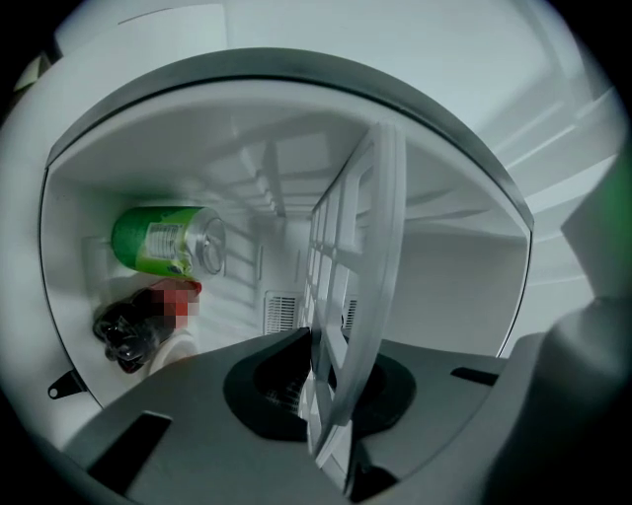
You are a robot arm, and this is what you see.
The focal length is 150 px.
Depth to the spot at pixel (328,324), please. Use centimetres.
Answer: 8.2 cm
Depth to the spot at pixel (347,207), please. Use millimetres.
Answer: 73 mm
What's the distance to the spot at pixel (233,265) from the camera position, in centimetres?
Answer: 22.7 cm
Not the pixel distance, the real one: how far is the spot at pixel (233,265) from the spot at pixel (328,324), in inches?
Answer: 8.1 in
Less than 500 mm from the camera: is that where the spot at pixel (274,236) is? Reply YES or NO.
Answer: YES
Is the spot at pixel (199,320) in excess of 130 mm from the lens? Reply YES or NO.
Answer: YES
